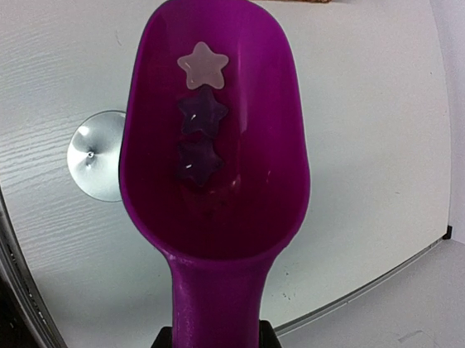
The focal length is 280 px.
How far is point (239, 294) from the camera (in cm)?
6.6
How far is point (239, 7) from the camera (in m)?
0.104
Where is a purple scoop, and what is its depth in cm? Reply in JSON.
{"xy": [251, 214], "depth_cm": 9.5}
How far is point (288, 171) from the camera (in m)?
0.090
